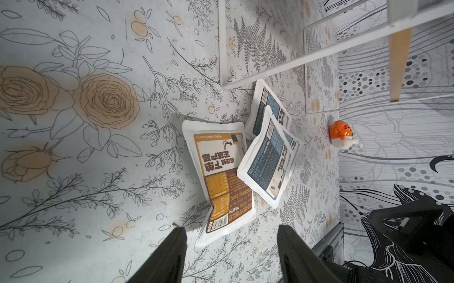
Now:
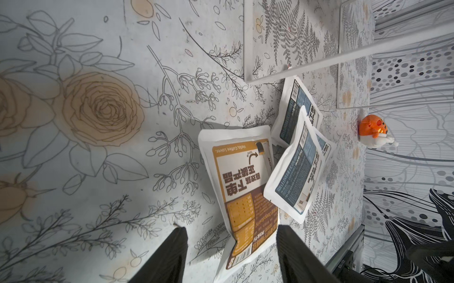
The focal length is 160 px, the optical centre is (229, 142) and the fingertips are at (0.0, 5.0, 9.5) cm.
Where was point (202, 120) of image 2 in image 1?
[185, 114]
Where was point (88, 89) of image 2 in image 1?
[98, 85]
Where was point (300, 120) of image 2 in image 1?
[266, 116]
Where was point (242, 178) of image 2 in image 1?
[219, 159]
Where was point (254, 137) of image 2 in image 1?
[230, 130]
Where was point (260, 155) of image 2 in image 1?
[234, 144]
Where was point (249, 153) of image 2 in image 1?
[225, 142]
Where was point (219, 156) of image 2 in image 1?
[199, 141]
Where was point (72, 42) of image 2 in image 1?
[89, 52]
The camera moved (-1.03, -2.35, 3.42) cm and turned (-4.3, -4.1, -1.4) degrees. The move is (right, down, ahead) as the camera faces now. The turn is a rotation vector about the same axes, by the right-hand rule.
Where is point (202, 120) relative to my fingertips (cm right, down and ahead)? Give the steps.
In image 1: (185, 114)
Lens distortion: small
Corrected for the turn = (185, 114) rotated by (4.3, 4.1, 1.4) degrees = (197, 101)
Parallax in y = 101 - 120 = -19 px
Pixels from centre = 101 - 142 = -41 px
Depth = (focal length · move down - pixels from centre · move ahead) / parallax = (160 · (-2.35) - (-41) · 3.42) / (-19) = (-376 - (-140.22)) / (-19) = -235.78 / (-19) = 12.4 cm
Right of the camera = (x - centre x) · depth / focal length = (202 - 229) · 12.4 / 160 = -2.1 cm
Down from the camera = (y - centre y) · depth / focal length = (120 - 142) · 12.4 / 160 = -1.7 cm
From the fingertips = (right, down, depth) - fingertips = (-2.1, -1.7, 12.4) - (0.0, 5.0, 9.5) = (-2.1, -6.7, 2.9) cm
Between the fingers? no
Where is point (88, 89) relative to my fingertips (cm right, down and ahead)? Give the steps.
In image 1: (98, 85)
Lens distortion: small
Corrected for the turn = (98, 85) rotated by (4.3, 4.1, 1.4) degrees = (114, 72)
Parallax in x = 114 - 88 = 26 px
Pixels from centre = 114 - 229 = -115 px
Depth = (focal length · move right - pixels from centre · move ahead) / parallax = (160 · (-1.03) - (-115) · 3.42) / 26 = (-164.8 - (-393.3)) / 26 = 228.5 / 26 = 8.8 cm
Right of the camera ≈ -7.7 cm
Down from the camera ≈ -2.7 cm
From the fingertips = (right, down, depth) - fingertips = (-7.7, -2.7, 8.8) - (0.0, 5.0, 9.5) = (-7.7, -7.7, -0.7) cm
Between the fingers? no
